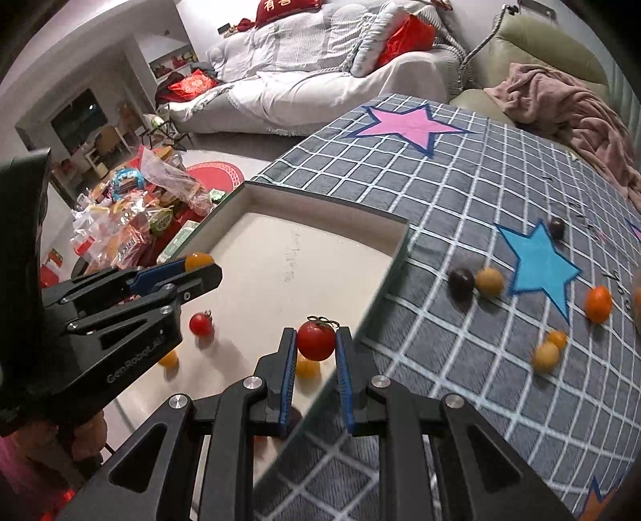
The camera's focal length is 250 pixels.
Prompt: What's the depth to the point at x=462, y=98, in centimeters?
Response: 55.1 cm

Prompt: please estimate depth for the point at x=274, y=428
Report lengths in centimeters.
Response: 6.1 cm

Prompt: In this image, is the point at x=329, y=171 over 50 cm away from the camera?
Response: no

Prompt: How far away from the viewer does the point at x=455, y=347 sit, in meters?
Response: 0.164 m

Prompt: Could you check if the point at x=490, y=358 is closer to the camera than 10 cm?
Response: no

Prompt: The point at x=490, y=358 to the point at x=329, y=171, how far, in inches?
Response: 11.5 in

